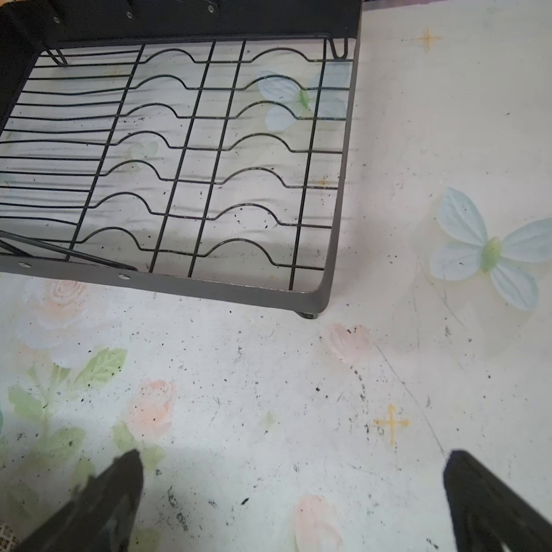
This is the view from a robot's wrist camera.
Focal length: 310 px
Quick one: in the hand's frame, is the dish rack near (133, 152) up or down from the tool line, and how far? 6.5 centimeters up
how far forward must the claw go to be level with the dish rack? 28.3 centimeters
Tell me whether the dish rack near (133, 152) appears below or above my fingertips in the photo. Above
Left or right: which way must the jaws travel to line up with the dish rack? Left
